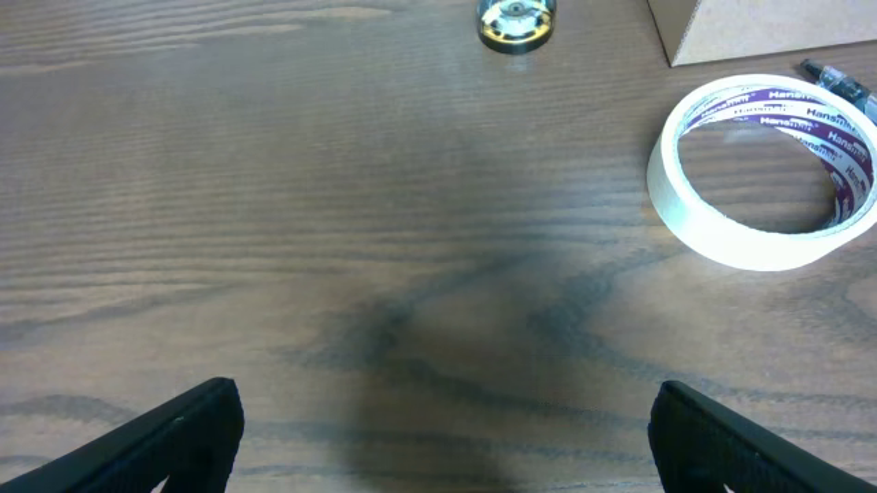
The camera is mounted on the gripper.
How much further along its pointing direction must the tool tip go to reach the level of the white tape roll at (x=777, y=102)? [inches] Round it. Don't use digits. six inches
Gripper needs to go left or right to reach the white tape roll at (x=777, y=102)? right
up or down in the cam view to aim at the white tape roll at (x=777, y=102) up
